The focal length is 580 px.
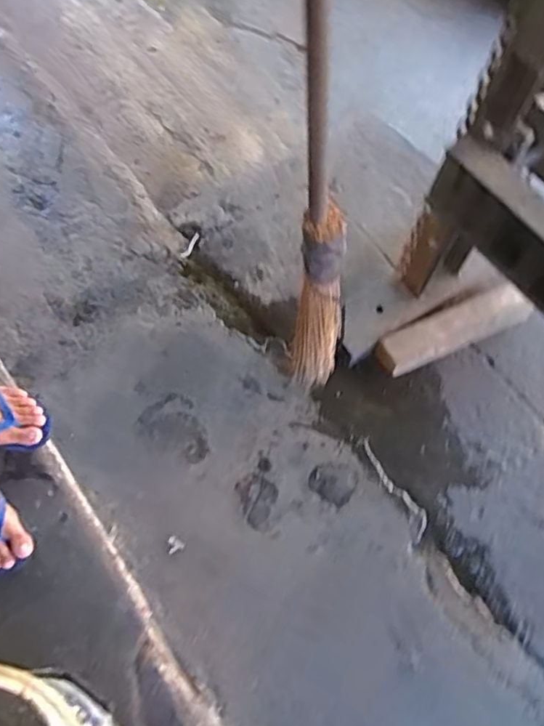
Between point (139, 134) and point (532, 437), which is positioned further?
point (139, 134)

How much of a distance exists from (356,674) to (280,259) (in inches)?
34.85

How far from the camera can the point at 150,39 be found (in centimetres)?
223.6

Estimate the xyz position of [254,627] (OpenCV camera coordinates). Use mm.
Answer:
(-32, 487, 1078)

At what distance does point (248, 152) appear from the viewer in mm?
2062

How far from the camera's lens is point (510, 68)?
809mm

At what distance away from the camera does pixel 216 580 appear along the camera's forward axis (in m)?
1.12

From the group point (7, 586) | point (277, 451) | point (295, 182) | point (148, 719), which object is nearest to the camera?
point (148, 719)

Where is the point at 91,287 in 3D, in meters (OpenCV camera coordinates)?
(-0.430, -0.181, 1.381)

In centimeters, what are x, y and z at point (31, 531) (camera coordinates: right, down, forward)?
(-39.0, 27.3, 94.3)

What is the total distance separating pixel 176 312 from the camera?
1.36 metres

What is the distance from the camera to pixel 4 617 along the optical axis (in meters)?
0.91

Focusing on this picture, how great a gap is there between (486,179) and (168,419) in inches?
30.56

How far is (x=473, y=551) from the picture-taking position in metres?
1.18

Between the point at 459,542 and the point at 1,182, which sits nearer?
the point at 459,542

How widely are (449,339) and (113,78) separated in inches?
56.79

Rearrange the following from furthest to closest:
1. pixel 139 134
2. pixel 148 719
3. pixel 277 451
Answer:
pixel 139 134 → pixel 277 451 → pixel 148 719

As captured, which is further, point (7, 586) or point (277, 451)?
point (277, 451)

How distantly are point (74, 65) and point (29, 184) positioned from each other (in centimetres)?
71.9

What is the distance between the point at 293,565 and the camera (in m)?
1.14

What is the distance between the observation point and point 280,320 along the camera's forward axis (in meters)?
1.35

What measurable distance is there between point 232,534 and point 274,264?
630 millimetres

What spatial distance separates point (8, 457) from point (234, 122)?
156.8 cm
